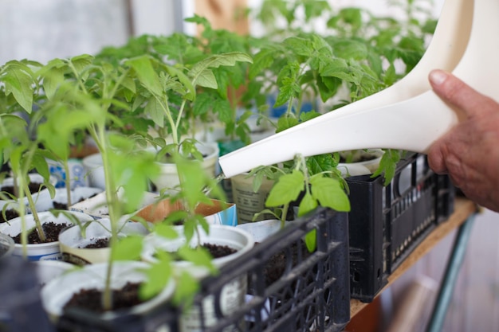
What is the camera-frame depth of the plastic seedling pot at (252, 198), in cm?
97.0
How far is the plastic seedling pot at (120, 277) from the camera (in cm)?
58.3
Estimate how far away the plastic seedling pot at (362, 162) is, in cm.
98.7
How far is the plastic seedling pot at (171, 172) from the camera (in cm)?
102.5
